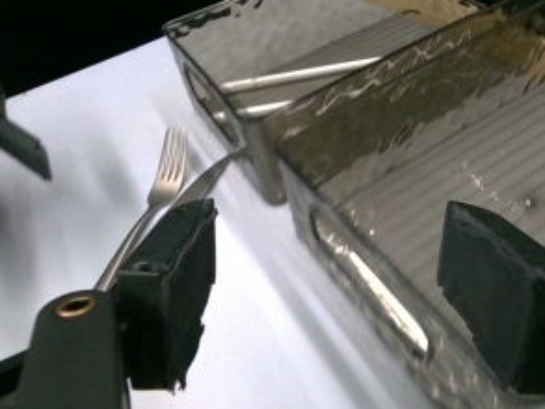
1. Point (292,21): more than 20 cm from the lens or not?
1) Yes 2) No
1) Yes
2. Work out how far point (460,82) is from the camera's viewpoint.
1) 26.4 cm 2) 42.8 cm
1) 26.4 cm
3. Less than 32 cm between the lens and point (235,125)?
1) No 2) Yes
2) Yes
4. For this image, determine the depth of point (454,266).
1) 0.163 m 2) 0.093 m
2) 0.093 m
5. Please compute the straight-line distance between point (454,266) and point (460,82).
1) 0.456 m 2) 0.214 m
2) 0.214 m
